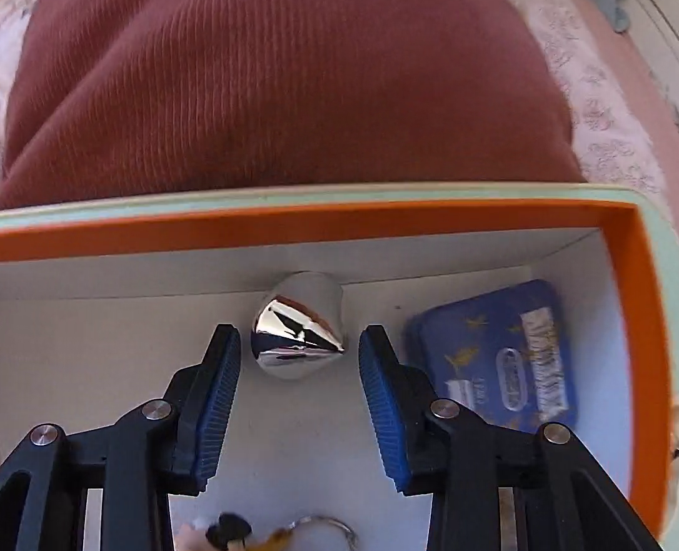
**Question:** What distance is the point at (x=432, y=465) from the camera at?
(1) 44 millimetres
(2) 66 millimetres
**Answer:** 2

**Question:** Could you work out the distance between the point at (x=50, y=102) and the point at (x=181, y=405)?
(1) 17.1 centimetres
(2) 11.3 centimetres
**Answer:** 1

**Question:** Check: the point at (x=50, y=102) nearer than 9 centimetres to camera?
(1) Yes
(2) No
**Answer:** 2

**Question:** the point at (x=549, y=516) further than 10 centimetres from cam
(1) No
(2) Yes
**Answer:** 1

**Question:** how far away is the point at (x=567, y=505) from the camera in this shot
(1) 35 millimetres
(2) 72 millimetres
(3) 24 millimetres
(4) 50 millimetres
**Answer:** 4

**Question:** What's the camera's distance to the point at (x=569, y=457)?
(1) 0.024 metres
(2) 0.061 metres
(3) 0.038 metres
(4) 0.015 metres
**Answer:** 2

